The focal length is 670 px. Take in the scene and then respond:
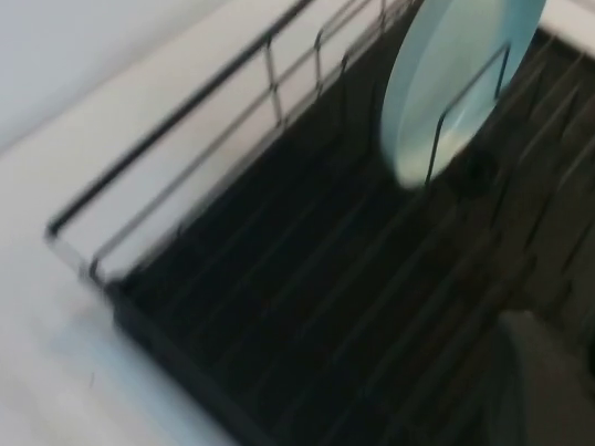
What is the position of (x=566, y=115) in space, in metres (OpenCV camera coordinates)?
(0.216, -0.086, 0.536)

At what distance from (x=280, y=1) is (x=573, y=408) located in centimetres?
66.0

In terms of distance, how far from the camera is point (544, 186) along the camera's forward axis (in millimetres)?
511

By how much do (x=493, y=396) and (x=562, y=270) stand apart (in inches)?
15.75

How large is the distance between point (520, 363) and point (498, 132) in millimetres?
482

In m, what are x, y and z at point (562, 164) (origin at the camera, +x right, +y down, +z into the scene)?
(0.204, -0.045, 0.516)

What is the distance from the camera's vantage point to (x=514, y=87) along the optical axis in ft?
1.854

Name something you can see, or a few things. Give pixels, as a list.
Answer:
- plate (463, 54)

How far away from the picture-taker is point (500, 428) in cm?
10.4

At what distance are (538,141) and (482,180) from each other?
0.058 meters

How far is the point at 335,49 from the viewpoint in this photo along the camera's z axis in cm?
64.6

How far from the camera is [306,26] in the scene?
26.79 inches

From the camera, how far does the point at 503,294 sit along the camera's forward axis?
0.478 meters

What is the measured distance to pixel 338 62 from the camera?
63.8cm

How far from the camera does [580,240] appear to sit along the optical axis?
0.483 meters
